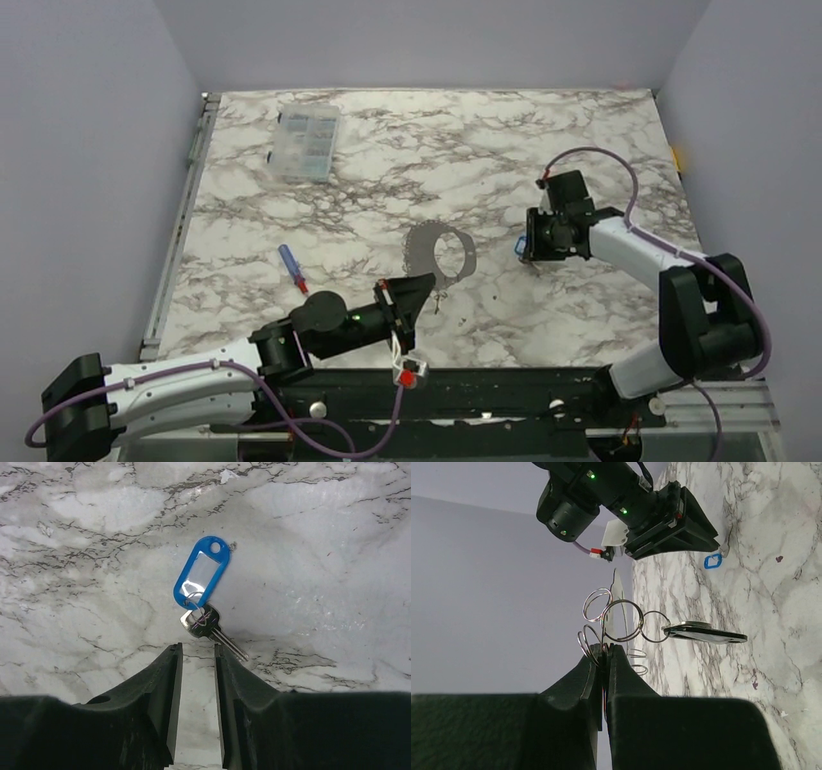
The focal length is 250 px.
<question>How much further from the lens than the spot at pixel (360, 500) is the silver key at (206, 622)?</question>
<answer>I'd say 43 millimeters.</answer>
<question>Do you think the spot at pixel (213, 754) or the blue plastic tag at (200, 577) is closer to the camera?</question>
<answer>Looks like the blue plastic tag at (200, 577).</answer>
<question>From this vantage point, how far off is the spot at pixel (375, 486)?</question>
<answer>That's 121 millimeters.</answer>
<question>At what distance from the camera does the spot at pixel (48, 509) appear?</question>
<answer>Maybe 160 millimeters.</answer>
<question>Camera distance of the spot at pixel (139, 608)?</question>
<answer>Approximately 174 millimeters.</answer>
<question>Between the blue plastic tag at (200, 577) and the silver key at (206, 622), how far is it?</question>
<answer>My estimate is 30 millimeters.</answer>
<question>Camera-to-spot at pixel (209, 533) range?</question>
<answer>It's about 145 millimeters away.</answer>
